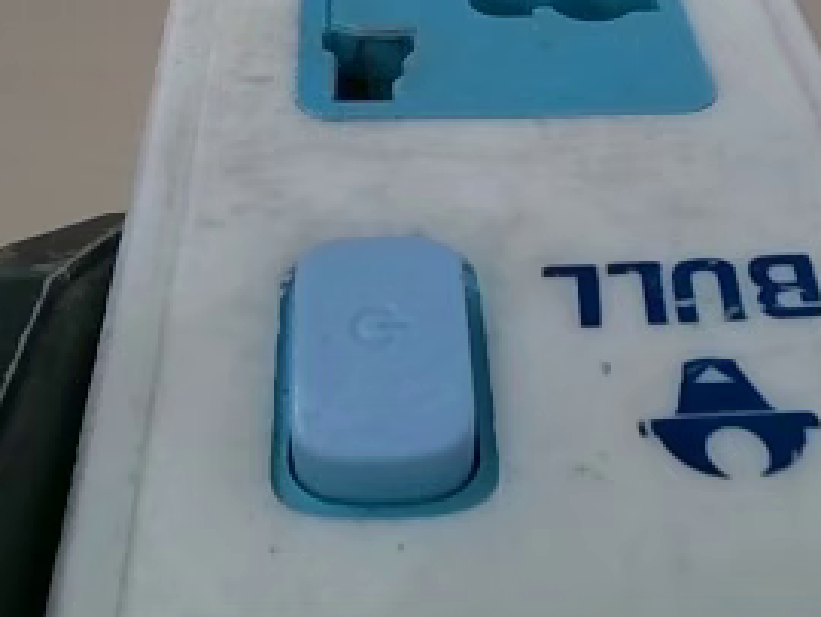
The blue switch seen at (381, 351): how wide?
1 centimeter.
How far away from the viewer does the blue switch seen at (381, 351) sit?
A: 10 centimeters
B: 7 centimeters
B
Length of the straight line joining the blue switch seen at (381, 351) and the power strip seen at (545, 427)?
1 centimeter.
